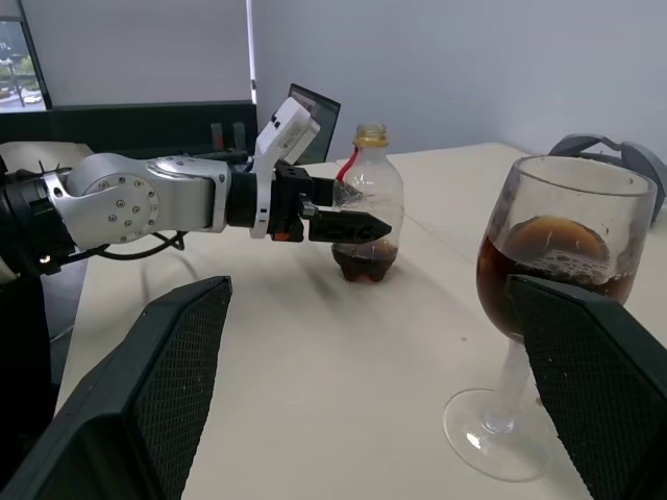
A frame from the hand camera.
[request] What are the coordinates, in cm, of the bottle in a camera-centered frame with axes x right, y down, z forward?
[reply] (3.8, -5.9, 36.1)
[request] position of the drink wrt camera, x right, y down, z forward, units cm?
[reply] (4.0, 1.0, 37.7)
